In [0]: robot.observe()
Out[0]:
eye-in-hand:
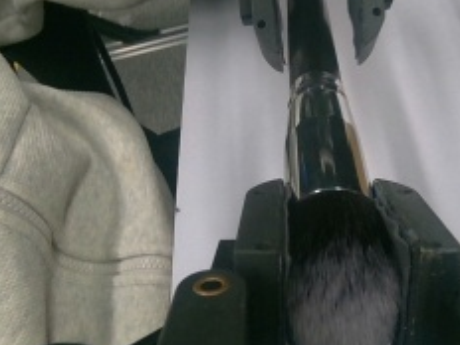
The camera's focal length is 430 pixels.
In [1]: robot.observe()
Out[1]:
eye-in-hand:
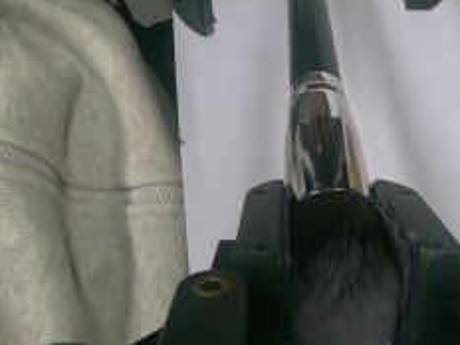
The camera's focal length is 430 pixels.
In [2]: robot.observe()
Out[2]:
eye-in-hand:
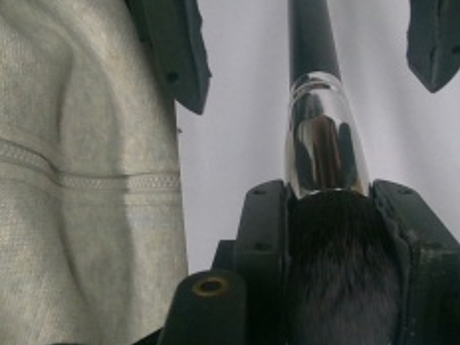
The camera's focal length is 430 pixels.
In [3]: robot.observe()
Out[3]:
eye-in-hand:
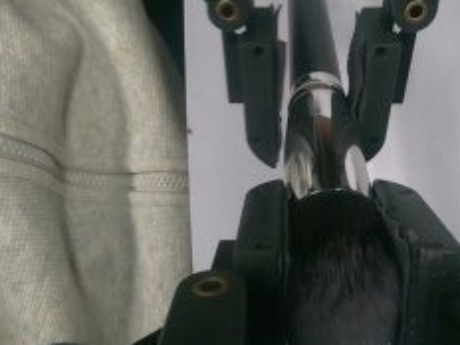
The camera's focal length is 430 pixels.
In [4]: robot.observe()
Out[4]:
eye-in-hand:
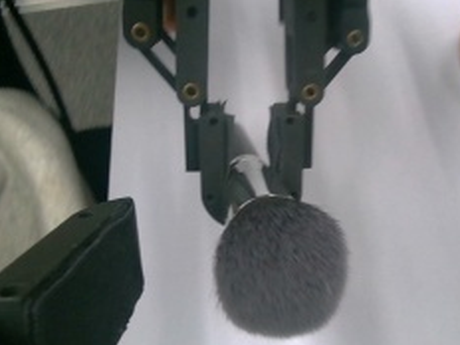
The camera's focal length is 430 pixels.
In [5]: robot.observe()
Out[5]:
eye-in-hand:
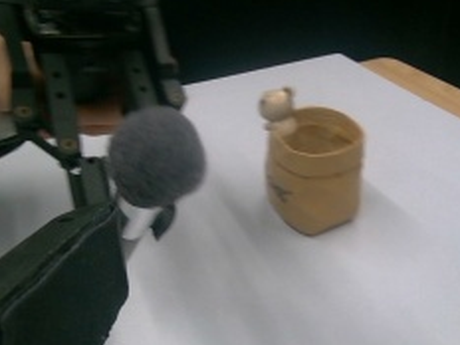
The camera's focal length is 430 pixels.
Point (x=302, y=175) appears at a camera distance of 31.1cm.
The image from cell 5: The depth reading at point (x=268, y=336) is 26.8cm.
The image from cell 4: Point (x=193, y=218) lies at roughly 25.7cm from the camera.
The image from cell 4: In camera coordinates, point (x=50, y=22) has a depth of 124.5cm.
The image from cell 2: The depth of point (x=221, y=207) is 23.3cm.
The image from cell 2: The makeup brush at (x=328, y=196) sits 7.7cm from the camera.
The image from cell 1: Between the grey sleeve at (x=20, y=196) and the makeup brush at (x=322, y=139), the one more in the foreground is the makeup brush.
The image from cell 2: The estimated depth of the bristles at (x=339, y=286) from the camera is 6.7cm.
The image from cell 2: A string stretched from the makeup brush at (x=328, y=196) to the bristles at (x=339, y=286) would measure 1.7cm.
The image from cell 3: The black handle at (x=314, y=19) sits 15.4cm from the camera.
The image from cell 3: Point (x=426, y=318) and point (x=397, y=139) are 13.8cm apart.
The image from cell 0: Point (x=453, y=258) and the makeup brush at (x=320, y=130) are 3.7cm apart.
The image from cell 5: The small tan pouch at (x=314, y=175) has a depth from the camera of 30.8cm.
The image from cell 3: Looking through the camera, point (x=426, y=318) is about 7.0cm away.
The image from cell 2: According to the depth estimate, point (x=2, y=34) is 24.9cm from the camera.
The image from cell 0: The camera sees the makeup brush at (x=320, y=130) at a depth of 8.9cm.
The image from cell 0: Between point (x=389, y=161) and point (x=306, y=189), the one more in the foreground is point (x=306, y=189).
